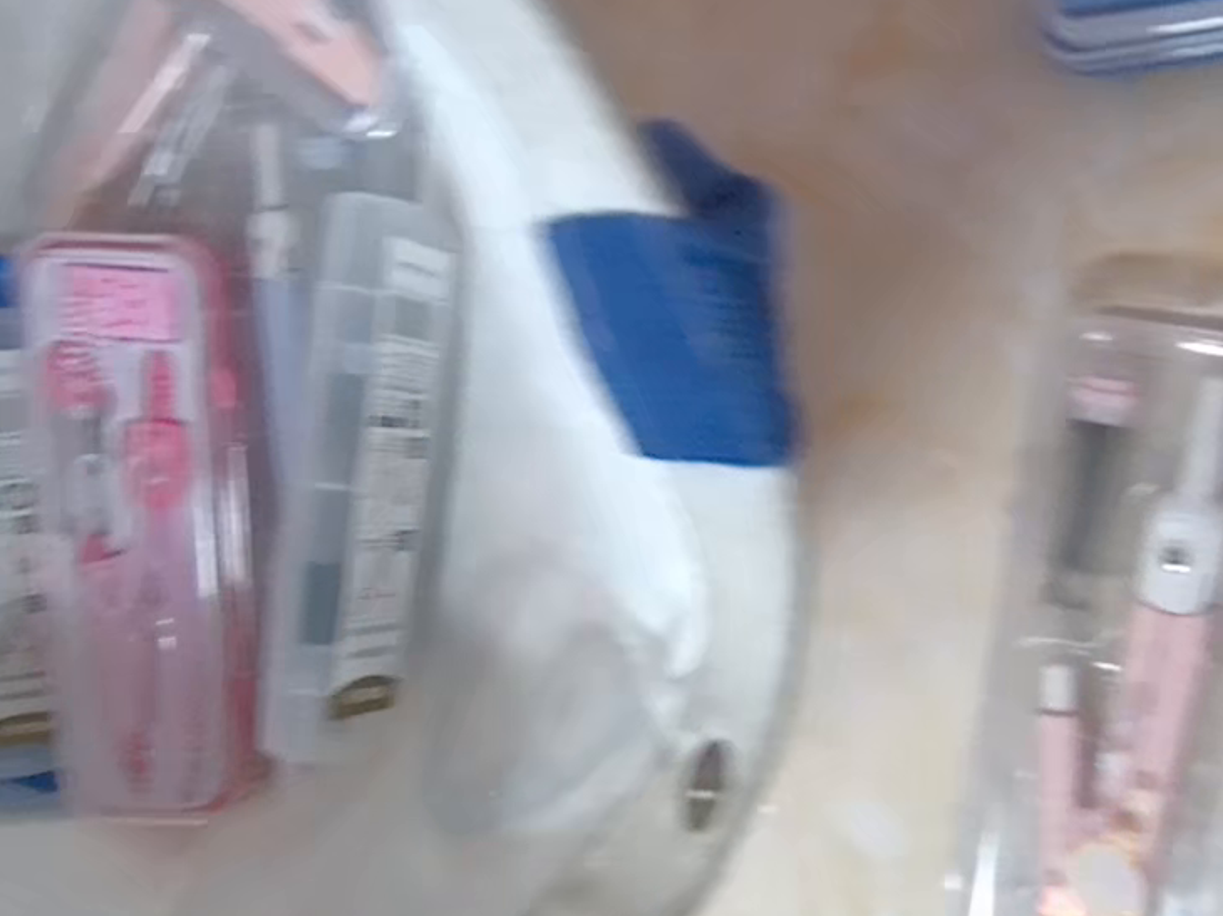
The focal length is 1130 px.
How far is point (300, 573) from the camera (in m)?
0.282
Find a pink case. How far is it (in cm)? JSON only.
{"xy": [138, 394], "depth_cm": 28.8}
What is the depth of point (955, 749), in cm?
23.1
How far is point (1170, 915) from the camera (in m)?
0.207
